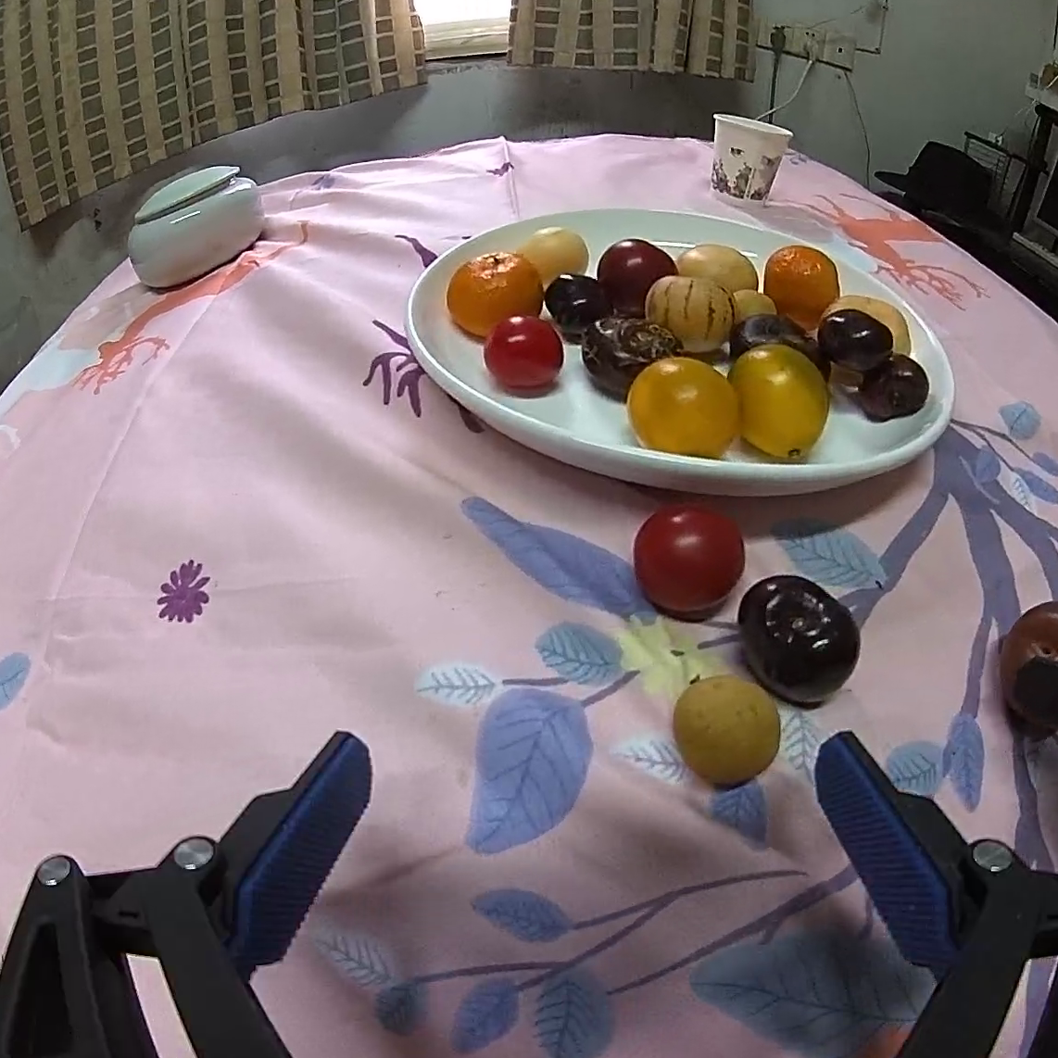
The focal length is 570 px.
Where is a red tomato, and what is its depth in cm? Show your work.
Pixel: (689, 558)
Endpoints: (669, 617), (703, 507)
Apparent span = sqrt((703 - 669)**2 + (617 - 507)**2) = 115 px
Actual span ~ 3.3 cm
Distance = focal length * actual span / apparent span = 570 * 3.3 / 115 = 16.4 cm
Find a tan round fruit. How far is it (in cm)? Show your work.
Pixel: (726, 729)
Endpoints: (675, 743), (780, 717)
Apparent span = sqrt((780 - 675)**2 + (743 - 717)**2) = 108 px
Actual span ~ 2.6 cm
Distance = focal length * actual span / apparent span = 570 * 2.6 / 108 = 13.7 cm
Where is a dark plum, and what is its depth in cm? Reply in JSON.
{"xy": [800, 636], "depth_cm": 13.5}
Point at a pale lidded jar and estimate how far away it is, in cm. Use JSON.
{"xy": [195, 224], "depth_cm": 32.5}
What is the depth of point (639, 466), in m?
0.164
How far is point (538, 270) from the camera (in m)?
0.259
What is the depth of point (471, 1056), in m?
0.093
